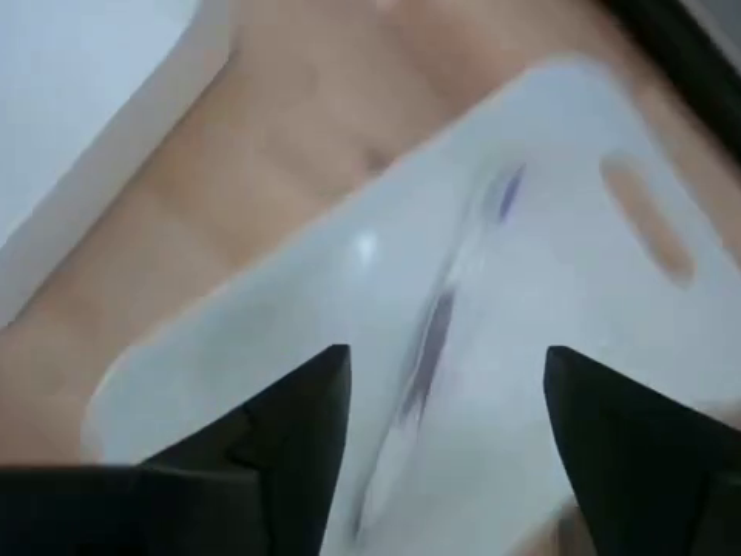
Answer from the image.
The axial distance from the jaws to the toothbrush at (x=485, y=216) is 135 mm.
For alignment with the toothbrush at (x=485, y=216), the direction of travel is right.
The up/down offset of the toothbrush at (x=485, y=216) from the tool axis, in the tool frame, is 1 mm up.
